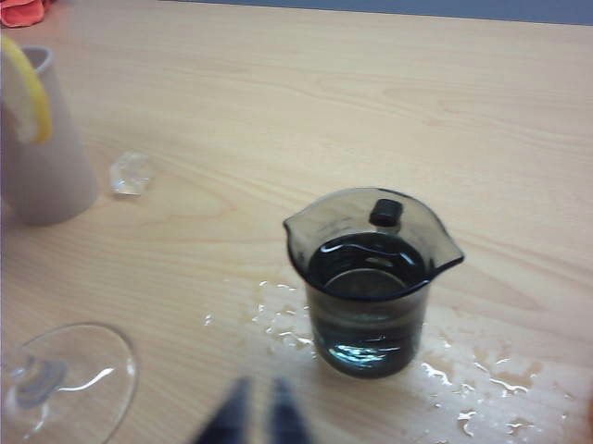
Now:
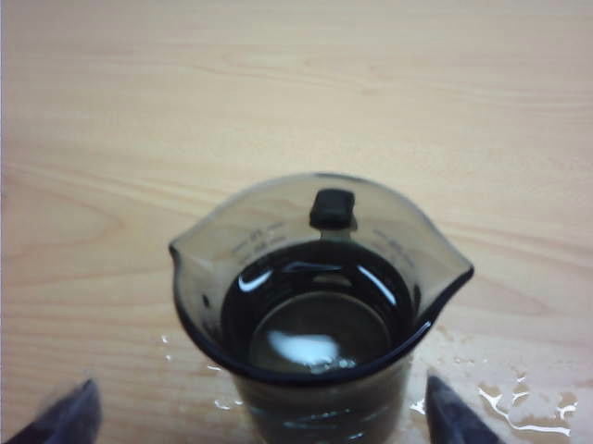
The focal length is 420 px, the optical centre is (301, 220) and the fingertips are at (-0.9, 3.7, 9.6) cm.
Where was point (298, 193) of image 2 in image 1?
[363, 200]
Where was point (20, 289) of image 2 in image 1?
[166, 244]
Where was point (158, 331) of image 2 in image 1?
[257, 283]
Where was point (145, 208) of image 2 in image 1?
[251, 198]
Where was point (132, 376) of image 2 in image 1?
[238, 307]
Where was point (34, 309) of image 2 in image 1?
[176, 258]
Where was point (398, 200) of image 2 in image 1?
[427, 212]
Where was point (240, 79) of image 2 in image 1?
[329, 102]
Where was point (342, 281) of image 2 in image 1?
[386, 262]
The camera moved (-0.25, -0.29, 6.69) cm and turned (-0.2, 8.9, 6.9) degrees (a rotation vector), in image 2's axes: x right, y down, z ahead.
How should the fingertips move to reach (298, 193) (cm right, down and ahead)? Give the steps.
In image 1: (363, 200)
Lens distortion: small
Without the rotation = (363, 200) rotated by (0.2, -8.9, -6.9) degrees = (295, 195)
Disparity in x = 295 - 298 = -3 px, too small to triangulate
Estimated depth ~ 20.1 cm
Right of the camera = (x - centre x) * depth / focal length = (298 - 301) * 20.1 / 420 = -0.1 cm
Down from the camera = (y - centre y) * depth / focal length = (193 - 220) * 20.1 / 420 = -1.3 cm
From the fingertips = (right, down, depth) - fingertips = (-0.1, -1.3, 20.1) - (-0.9, 3.7, 9.6) = (0.8, -5.0, 10.5) cm
Between the fingers? no
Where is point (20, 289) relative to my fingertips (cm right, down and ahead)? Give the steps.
In image 1: (166, 244)
Lens distortion: small
Without the rotation = (166, 244) rotated by (0.2, -8.9, -6.9) degrees = (94, 265)
Disparity in x = 94 - 20 = 74 px
Pixels from centre = 94 - 301 = -207 px
Depth = (focal length * move right - pixels from centre * move ahead) / disparity = (420 * (-0.25) - (-207) * 6.69) / 74 = (-105 - (-1384.83)) / 74 = 1279.83 / 74 = 17.3 cm
Right of the camera = (x - centre x) * depth / focal length = (20 - 301) * 17.3 / 420 = -11.6 cm
Down from the camera = (y - centre y) * depth / focal length = (289 - 220) * 17.3 / 420 = 2.8 cm
From the fingertips = (right, down, depth) - fingertips = (-11.6, 2.8, 17.3) - (-0.9, 3.7, 9.6) = (-10.7, -0.9, 7.7) cm
Between the fingers? no
